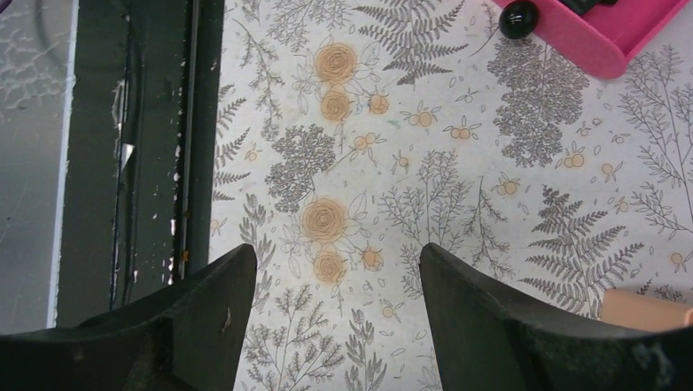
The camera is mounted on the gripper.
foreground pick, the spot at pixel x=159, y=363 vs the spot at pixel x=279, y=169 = The spot at pixel x=159, y=363
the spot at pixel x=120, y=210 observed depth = 37 centimeters
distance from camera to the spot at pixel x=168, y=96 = 38 centimeters
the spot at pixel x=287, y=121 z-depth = 36 centimeters
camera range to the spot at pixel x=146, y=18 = 39 centimeters
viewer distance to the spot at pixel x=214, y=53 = 38 centimeters
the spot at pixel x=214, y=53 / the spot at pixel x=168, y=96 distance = 6 centimeters
